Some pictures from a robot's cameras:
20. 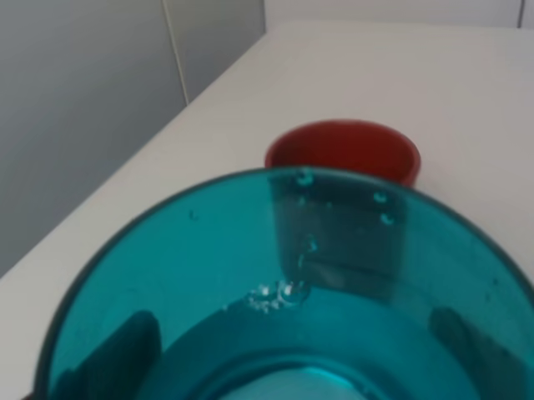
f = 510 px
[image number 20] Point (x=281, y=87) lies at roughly 53 cm from the camera.
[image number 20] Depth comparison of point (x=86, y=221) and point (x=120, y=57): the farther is point (x=120, y=57).
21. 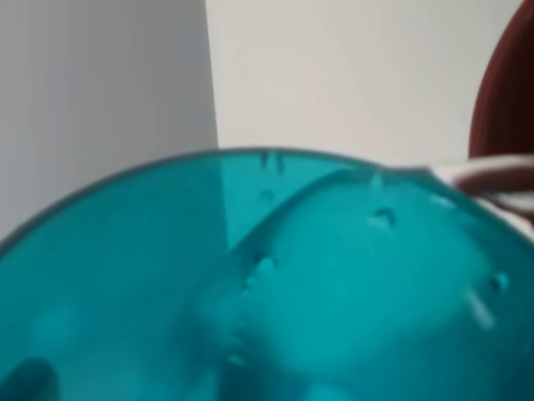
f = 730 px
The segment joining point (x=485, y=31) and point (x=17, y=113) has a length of 22 cm.
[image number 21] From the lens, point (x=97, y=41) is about 38 cm away.
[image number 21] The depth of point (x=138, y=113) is 39 cm.
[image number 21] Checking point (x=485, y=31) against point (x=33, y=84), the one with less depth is point (x=485, y=31).
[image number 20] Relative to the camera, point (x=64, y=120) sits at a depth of 47 cm.
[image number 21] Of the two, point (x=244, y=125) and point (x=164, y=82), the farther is point (x=164, y=82).
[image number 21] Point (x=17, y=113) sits 35 cm from the camera.
